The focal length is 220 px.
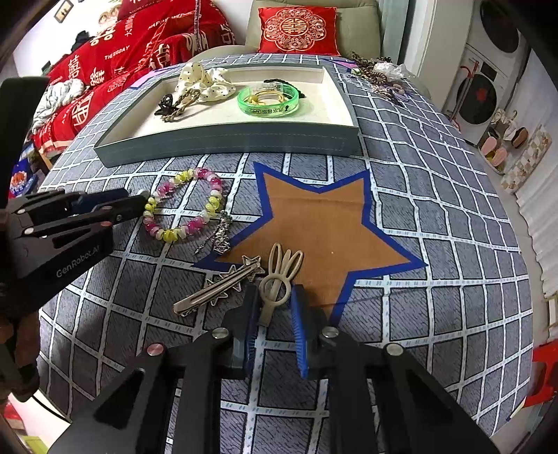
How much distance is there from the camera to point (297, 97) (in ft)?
0.724

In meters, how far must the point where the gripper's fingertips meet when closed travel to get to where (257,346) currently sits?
0.032

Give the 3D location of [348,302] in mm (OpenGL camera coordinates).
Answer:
(48, -41, -126)

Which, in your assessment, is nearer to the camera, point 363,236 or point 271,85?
point 363,236

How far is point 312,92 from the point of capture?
0.265m

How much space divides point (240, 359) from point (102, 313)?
0.134 metres

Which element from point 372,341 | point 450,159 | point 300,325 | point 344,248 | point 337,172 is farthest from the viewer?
point 450,159

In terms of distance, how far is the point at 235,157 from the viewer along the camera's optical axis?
0.625ft

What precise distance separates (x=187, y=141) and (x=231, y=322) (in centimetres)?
17.1

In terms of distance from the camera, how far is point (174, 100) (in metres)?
0.269

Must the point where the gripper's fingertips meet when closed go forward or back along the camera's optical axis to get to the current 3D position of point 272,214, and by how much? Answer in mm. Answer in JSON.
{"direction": "forward", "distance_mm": 29}

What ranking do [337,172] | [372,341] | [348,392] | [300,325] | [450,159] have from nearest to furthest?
[348,392] < [300,325] < [372,341] < [337,172] < [450,159]

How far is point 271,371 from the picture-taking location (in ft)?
0.354

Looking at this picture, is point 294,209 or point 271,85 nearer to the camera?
point 294,209

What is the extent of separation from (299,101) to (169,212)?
0.714 ft

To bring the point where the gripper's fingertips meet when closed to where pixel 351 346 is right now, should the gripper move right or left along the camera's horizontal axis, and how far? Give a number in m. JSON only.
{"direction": "right", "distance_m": 0.026}

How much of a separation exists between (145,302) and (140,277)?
0.066 feet

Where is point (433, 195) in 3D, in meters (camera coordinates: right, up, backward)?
(0.163, 0.043, -0.170)

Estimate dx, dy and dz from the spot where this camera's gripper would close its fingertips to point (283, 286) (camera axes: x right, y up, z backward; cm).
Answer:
(0.5, 0.6, -0.3)

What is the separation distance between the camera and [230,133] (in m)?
0.172

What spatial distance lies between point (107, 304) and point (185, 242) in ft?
0.276

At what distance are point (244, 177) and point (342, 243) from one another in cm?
9.7

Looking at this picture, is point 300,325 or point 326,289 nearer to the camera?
point 300,325

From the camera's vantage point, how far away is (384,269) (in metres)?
0.135

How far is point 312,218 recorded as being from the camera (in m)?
0.156

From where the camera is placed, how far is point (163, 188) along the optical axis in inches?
6.52

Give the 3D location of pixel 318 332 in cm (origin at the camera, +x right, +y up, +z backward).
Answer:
(1.8, -3.7, -7.7)
